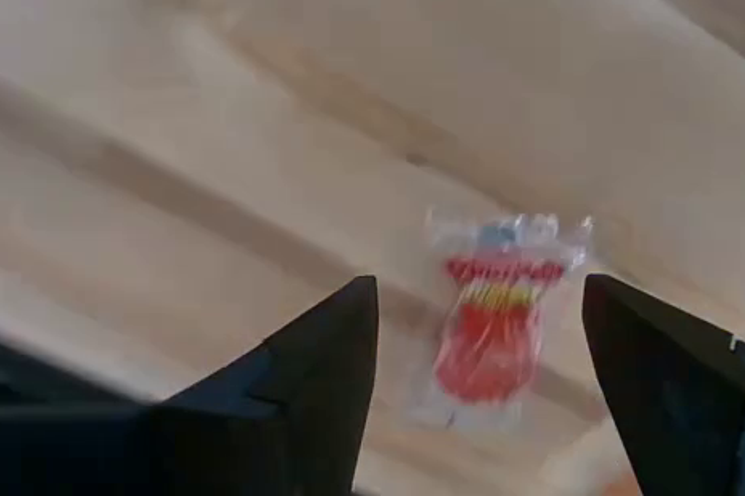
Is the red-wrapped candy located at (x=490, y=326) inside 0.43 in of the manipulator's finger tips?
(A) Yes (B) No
(B)
